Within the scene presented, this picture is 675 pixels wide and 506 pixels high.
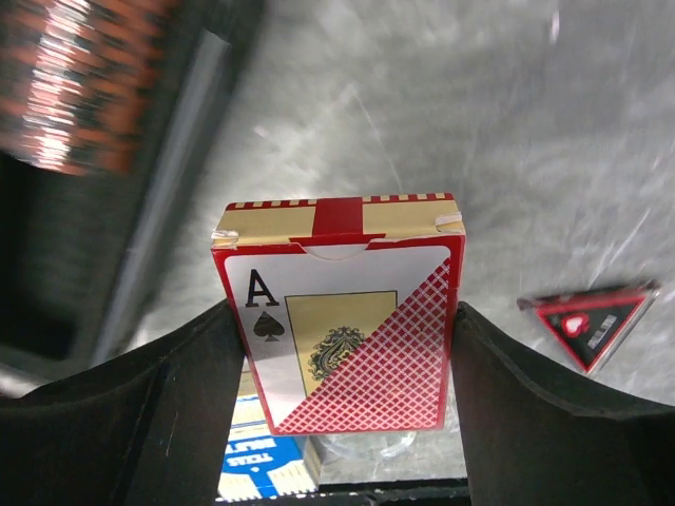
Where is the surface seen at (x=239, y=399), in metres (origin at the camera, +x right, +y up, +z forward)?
(-0.054, -0.081, 0.258)

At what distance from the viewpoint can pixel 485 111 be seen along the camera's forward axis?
0.19 meters

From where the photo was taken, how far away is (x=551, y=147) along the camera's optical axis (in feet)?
0.65

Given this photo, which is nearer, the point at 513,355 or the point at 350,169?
the point at 513,355

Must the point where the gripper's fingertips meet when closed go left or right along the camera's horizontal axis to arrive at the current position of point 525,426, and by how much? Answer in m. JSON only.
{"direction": "right", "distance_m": 0.027}

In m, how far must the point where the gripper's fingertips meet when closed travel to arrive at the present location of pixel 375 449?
0.18

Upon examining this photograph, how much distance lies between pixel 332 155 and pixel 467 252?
3.27 inches

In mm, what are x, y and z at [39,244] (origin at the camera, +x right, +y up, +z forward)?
(-123, 4, 195)

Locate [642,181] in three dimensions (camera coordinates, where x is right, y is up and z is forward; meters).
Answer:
(0.142, 0.033, 0.202)

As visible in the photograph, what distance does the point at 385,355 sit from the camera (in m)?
0.14

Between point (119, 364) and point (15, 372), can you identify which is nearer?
point (119, 364)

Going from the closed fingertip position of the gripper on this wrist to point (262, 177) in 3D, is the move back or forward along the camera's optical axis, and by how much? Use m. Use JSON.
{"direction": "forward", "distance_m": 0.067}

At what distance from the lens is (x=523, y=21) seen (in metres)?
0.18

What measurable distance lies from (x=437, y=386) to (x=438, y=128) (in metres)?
0.11

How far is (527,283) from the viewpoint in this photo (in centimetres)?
23.3

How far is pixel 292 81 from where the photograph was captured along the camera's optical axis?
0.638ft

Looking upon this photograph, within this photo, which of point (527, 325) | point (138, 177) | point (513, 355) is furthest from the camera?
point (527, 325)

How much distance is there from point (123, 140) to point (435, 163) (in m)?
0.13

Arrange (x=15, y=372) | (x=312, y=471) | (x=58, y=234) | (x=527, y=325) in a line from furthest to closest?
(x=312, y=471) > (x=527, y=325) > (x=15, y=372) > (x=58, y=234)

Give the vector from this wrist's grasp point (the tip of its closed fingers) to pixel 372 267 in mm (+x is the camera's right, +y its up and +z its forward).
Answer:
(6, 14, -31)

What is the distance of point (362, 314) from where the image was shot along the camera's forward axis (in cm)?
12.8

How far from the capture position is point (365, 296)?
12.4 centimetres

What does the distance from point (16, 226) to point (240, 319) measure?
11.6 cm

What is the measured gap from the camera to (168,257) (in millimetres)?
242

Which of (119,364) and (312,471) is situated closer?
(119,364)

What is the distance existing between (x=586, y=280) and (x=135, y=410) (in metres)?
0.22

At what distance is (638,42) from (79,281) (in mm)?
258
